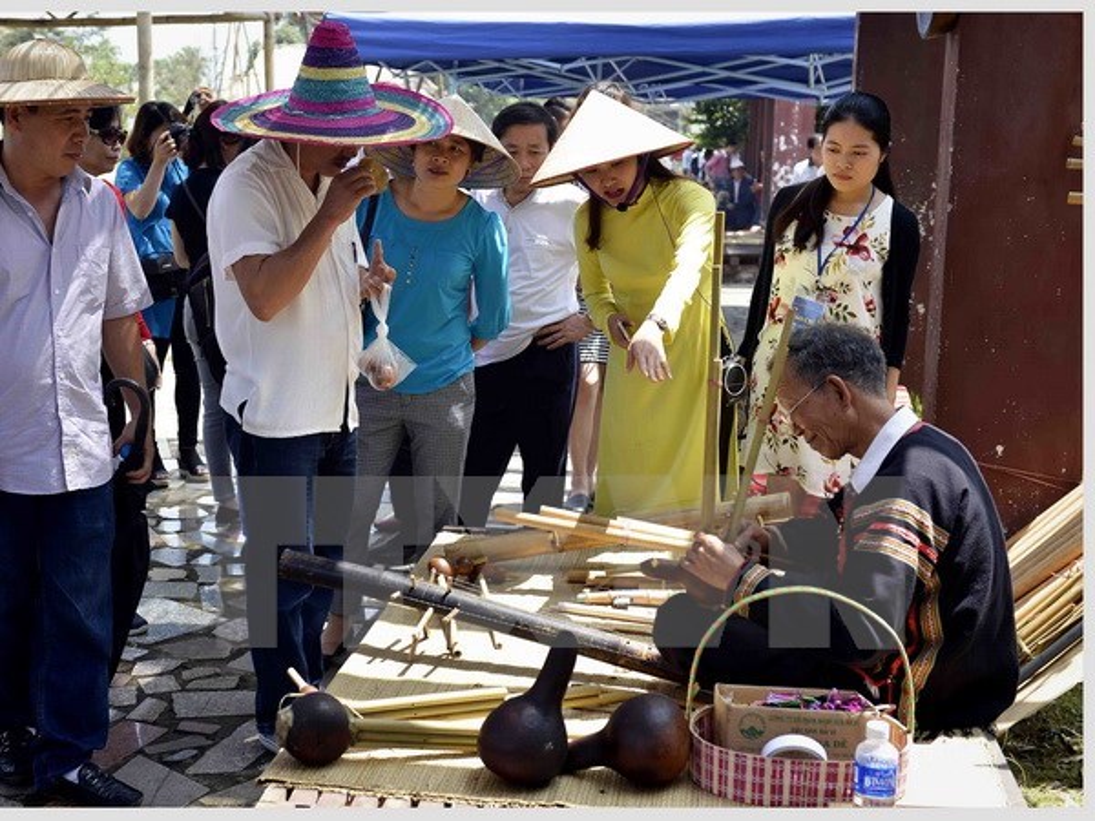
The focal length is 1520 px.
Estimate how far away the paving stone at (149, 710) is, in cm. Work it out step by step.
Opposite edges: (125, 717), (167, 703)
True size: about 12.3 cm
Apparent size = sqrt((167 - 125)^2 + (717 - 703)^2) = 44 px
Distance = focal length * true size / apparent size = 1520 * 12.3 / 44 = 424.9 cm
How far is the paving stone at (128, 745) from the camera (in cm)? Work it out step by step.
Opposite edges: (101, 767), (158, 726)
True size: about 18.5 cm
Apparent size = sqrt((158 - 101)^2 + (767 - 726)^2) = 70 px
Distance = focal length * true size / apparent size = 1520 * 18.5 / 70 = 401.7 cm
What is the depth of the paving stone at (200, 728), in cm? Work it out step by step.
Opposite edges: (177, 724), (218, 730)
True size: about 11.1 cm
Apparent size = sqrt((218 - 177)^2 + (730 - 724)^2) = 41 px
Distance = focal length * true size / apparent size = 1520 * 11.1 / 41 = 411.5 cm
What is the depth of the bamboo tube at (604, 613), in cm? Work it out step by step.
Opposite edges: (555, 605), (654, 617)
True size: about 23.7 cm
Apparent size = sqrt((654 - 555)^2 + (617 - 605)^2) = 100 px
Distance = focal length * true size / apparent size = 1520 * 23.7 / 100 = 360.2 cm
